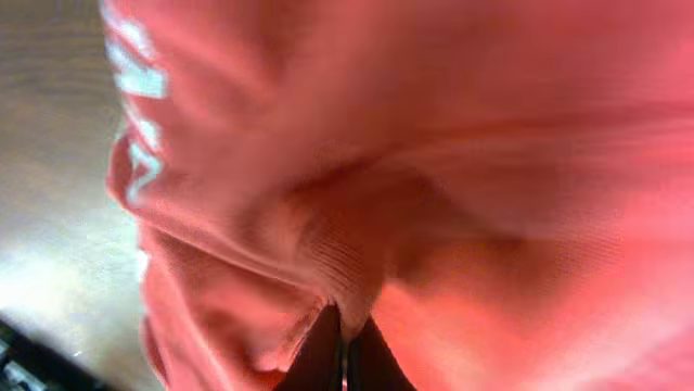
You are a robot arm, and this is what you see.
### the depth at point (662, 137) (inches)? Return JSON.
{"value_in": 3.6}

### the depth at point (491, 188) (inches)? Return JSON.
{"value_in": 4.5}

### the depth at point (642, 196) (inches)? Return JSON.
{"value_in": 3.8}

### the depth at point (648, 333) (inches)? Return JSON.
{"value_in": 4.3}

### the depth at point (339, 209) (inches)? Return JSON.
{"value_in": 5.1}

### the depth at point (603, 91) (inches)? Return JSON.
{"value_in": 3.6}

